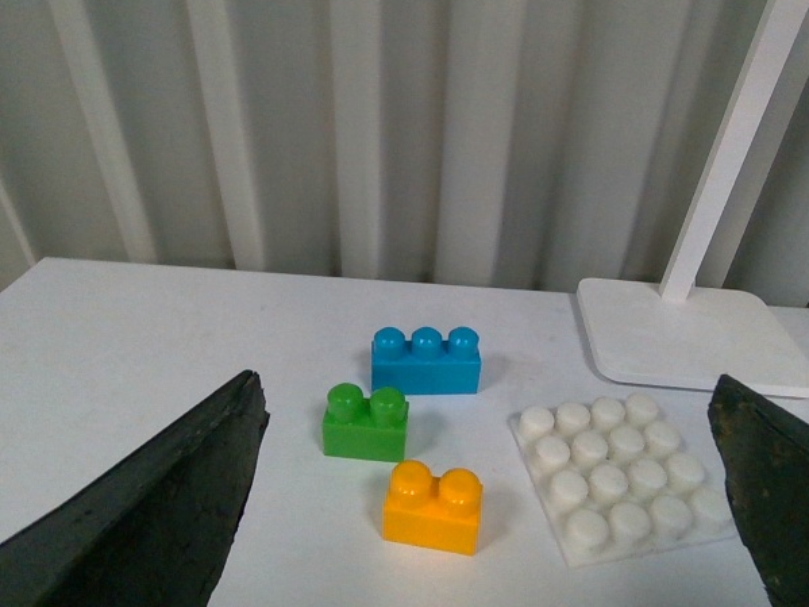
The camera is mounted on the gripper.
[INFO] range to the yellow block at (432, 506) from gripper tips (centimetres): 28
